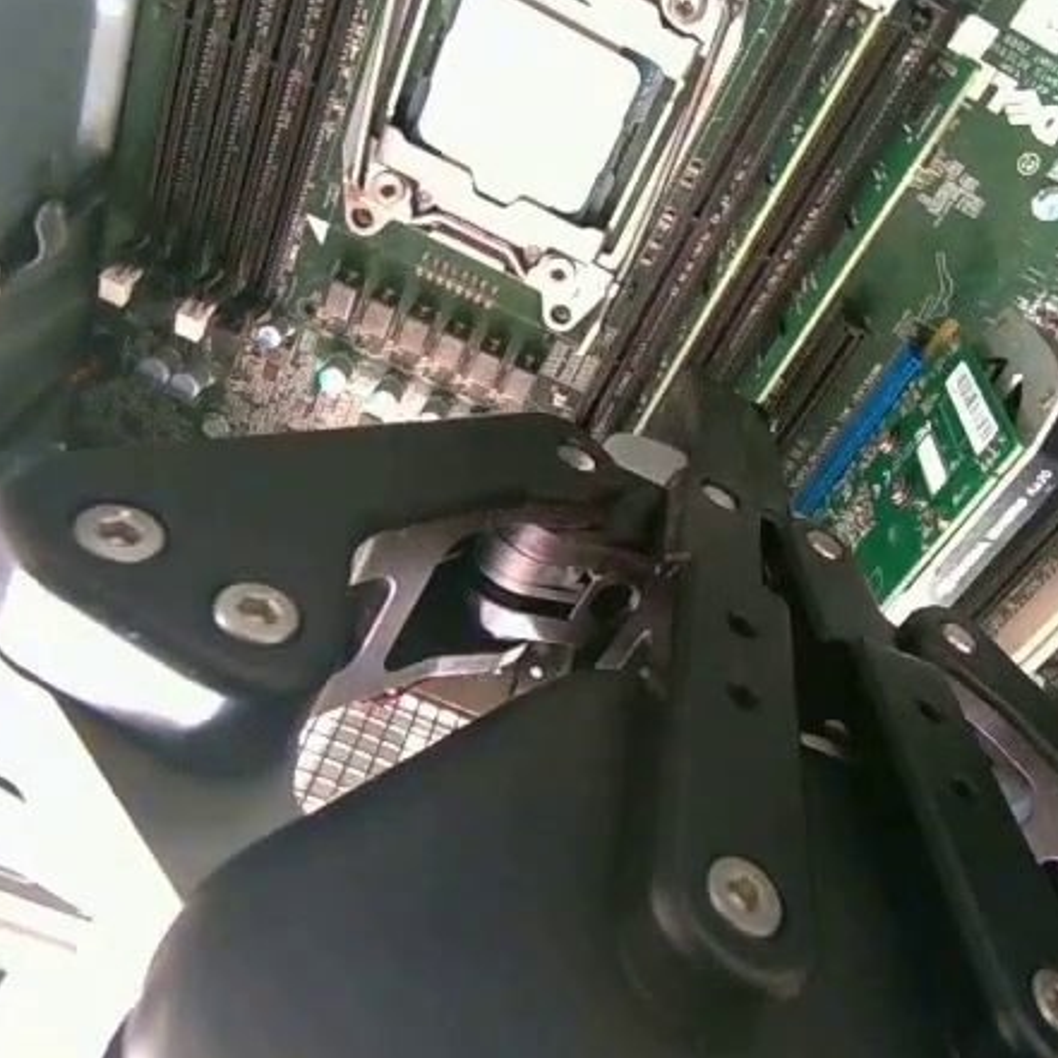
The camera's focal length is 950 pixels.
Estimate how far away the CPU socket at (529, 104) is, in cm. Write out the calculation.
Real span ~ 7.7 cm
Endpoints: (370, 67), (692, 143)
Apparent span = sqrt((692 - 370)**2 + (143 - 67)**2) = 331 px
Distance = focal length * real span / apparent span = 950 * 7.7 / 331 = 22.1 cm
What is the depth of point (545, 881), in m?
0.068
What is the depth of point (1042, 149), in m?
0.221
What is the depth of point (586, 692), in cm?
8.8
